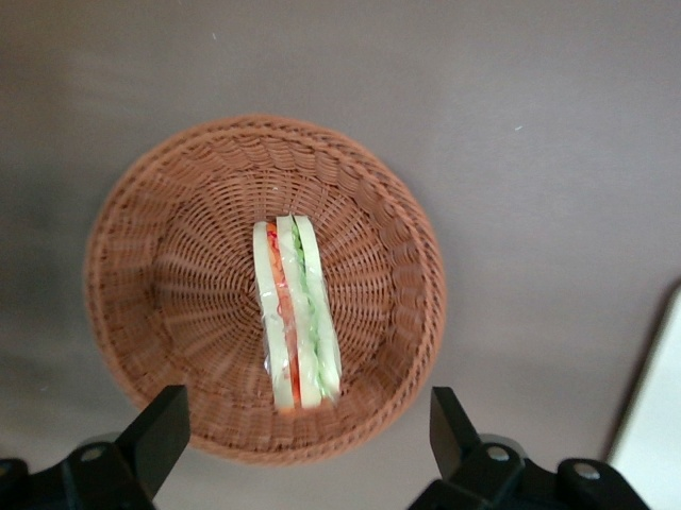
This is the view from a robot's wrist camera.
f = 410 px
How long would a straight line from point 159,33 to point 68,188 be in centimetres? Just the number.
15.9
How much distance separates the camera from point 130,294 in centimetres? Just the number.
35.9
Please tell me the depth of point 57,354 as seen from the camera. I need it in centimetres. Just the number.
40.5
For this image, determine the depth of point 324,120. I need it in centimetres. Just the number.
35.1
Point 607,347 or point 234,129, which one's closer?
point 234,129
How far is point 607,347 to point 57,354 in centimetres? Just the number.
52.9
